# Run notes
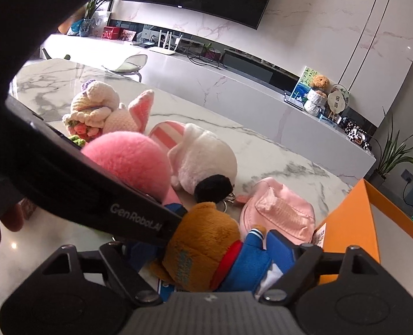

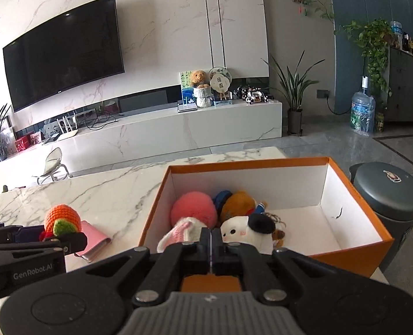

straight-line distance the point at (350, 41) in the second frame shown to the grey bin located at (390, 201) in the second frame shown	2.1 m.
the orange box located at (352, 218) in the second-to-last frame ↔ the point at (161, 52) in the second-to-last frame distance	1.6 m.
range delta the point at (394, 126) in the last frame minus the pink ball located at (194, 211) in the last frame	1.6 m.
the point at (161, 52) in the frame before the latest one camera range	1.4 m.
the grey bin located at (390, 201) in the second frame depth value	0.4 m.
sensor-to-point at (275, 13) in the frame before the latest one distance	1.2 m.
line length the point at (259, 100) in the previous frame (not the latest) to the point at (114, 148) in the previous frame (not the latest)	1.4 m.
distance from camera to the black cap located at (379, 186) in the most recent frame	0.4 m.
